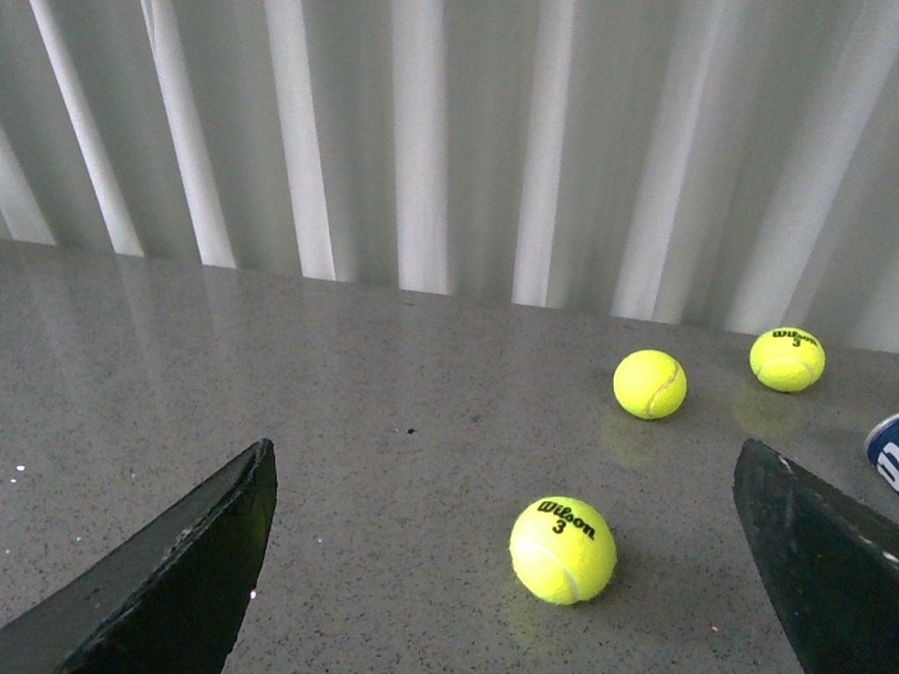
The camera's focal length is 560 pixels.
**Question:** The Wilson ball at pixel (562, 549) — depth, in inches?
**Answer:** About 13.8 inches.

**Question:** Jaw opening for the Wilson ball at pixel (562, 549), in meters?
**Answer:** About 0.070 meters.

